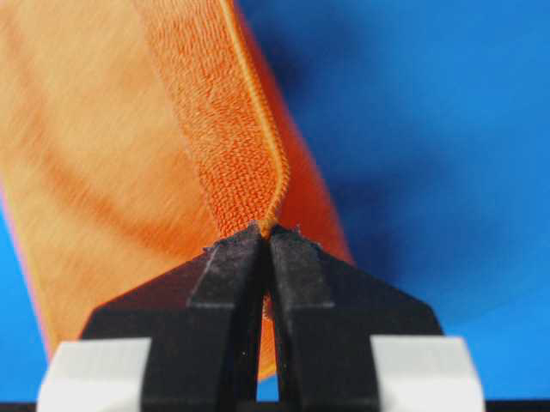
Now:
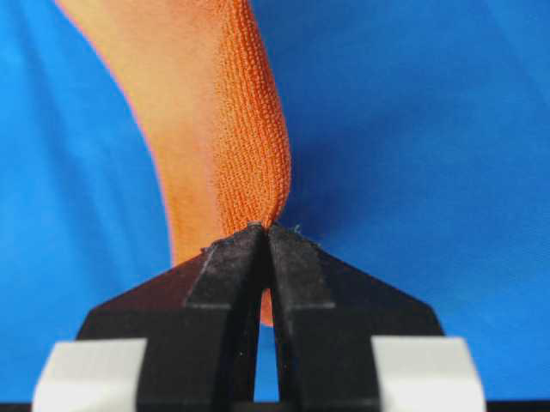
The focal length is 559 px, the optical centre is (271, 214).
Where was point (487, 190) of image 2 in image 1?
[538, 158]
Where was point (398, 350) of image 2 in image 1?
on the gripper
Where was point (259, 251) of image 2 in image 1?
on the gripper
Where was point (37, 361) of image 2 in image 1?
[32, 378]
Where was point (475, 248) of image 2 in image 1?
[526, 230]
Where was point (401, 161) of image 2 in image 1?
[430, 131]
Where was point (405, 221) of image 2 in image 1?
[437, 201]
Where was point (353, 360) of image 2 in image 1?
on the gripper
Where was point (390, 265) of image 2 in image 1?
[421, 255]
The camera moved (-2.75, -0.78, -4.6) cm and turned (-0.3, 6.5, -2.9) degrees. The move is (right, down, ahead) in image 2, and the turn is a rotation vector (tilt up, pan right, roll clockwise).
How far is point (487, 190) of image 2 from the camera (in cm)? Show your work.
Same point in image 1: (538, 158)
Lens distortion: small
Without the rotation = (538, 158) rotated by (0.3, -6.5, 2.9) degrees = (466, 169)
Disparity in x = 466 - 487 = -21 px
Pixels from centre = 466 - 271 = 195 px
Depth = (focal length · move right - pixels from centre · move ahead) / disparity = (559 · (-2.75) - 195 · (-4.6)) / (-21) = (-1537.25 - (-897)) / (-21) = -640.25 / (-21) = 30.5 cm
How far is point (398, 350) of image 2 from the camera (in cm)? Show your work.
Same point in image 1: it moves with the camera, so can't triangulate
Depth by eye ≈ 7.7 cm
